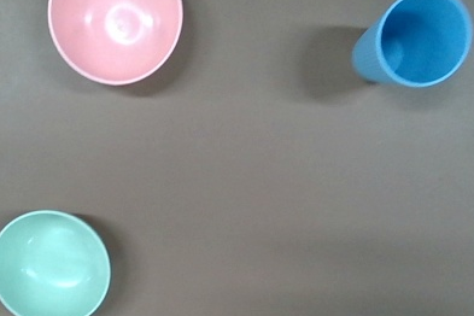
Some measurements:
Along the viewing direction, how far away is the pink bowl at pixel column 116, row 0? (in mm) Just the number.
502
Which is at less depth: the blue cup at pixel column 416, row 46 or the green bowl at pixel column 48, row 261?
blue cup
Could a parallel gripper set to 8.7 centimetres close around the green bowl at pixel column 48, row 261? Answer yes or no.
no
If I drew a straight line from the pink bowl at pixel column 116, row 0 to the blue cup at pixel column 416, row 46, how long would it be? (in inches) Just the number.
12.7
